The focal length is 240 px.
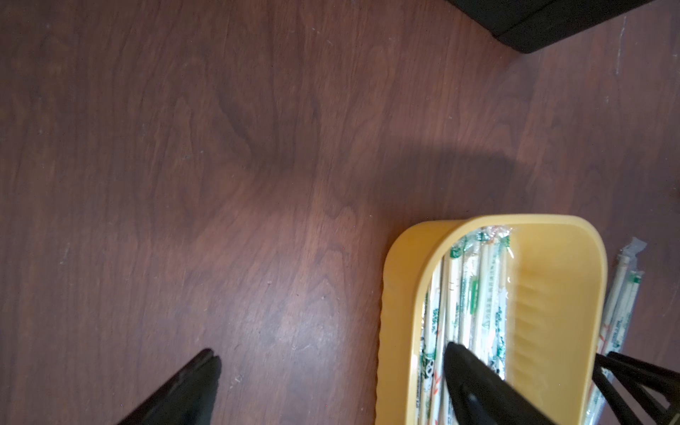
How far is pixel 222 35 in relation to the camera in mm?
149

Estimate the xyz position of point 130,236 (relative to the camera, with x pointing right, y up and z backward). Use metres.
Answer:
(-0.127, -0.012, -0.148)

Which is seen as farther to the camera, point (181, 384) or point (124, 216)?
point (124, 216)

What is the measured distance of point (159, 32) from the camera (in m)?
0.140

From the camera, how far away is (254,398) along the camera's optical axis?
0.597ft

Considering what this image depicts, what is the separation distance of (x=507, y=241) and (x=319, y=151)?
18.0 cm

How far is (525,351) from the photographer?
0.733ft

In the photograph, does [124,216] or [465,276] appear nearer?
[124,216]

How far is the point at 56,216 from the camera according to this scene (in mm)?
137

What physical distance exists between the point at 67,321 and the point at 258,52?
0.196 meters

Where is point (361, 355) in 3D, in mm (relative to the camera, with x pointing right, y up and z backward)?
(22, -111, -202)

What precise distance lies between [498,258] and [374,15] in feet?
0.684

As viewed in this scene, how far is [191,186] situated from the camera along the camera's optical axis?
0.506ft

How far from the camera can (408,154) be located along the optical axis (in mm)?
193

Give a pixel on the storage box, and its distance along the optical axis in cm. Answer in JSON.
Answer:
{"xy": [545, 279], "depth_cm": 20.8}

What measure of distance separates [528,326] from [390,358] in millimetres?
147

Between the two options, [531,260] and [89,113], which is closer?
[89,113]

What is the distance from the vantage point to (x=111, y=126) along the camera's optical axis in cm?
13.9
